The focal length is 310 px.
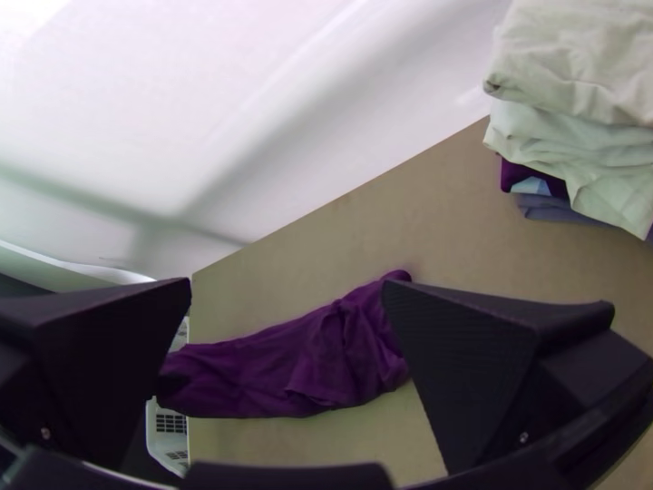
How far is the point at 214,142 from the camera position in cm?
51.8

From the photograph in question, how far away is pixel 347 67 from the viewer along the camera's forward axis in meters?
0.41

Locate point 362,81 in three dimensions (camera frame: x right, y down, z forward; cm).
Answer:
(6.1, -25.0, 43.4)

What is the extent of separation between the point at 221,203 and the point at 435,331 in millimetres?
693

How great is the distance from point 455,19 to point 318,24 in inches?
7.99

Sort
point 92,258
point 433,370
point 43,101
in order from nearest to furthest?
point 433,370, point 43,101, point 92,258

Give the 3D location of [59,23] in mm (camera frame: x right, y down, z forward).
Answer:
(-351, -289, 214)

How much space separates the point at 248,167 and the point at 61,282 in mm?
1202

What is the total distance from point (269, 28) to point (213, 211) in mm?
495

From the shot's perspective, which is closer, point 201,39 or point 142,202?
point 201,39

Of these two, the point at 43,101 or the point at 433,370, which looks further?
the point at 43,101

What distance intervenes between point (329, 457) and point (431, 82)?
24.88 inches

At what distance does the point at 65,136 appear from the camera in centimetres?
40.8

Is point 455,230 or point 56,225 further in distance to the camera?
point 56,225

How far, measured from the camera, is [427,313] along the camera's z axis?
0.275ft

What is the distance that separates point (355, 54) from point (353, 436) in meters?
0.57

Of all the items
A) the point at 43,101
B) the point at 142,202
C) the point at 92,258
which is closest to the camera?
the point at 43,101

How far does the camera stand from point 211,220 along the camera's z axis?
0.77m

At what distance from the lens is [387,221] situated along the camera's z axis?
481mm

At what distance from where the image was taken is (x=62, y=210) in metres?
0.60

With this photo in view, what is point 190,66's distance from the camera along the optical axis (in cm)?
35.8

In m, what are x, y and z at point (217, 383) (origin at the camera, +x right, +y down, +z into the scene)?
(-0.217, 0.296, 0.579)

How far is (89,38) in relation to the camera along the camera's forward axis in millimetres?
259
